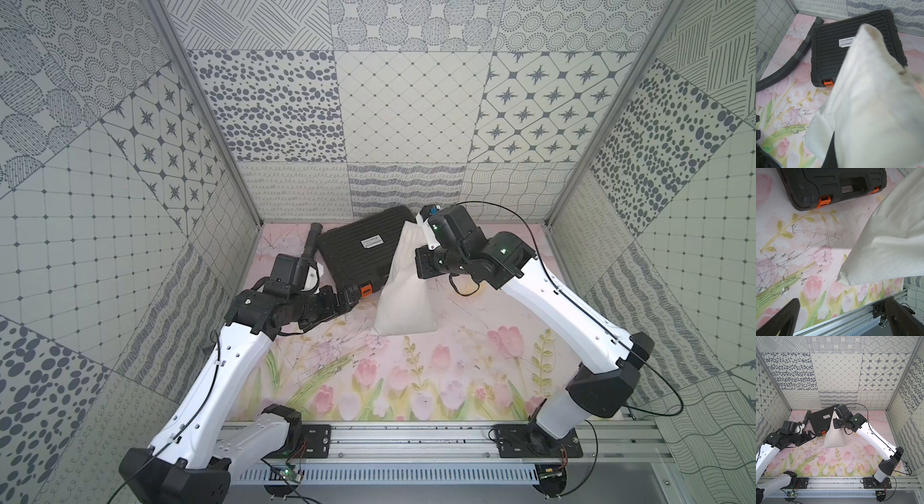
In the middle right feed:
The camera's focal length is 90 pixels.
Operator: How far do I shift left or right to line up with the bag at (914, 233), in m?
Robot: Right 0.112 metres
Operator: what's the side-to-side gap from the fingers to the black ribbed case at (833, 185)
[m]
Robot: Left 0.023 metres
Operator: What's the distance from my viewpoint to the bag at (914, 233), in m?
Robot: 0.147 metres
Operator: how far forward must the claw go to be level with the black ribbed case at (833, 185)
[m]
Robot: 0.224 metres
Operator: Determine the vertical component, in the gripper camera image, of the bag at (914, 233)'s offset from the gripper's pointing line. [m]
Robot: Up 0.043 metres
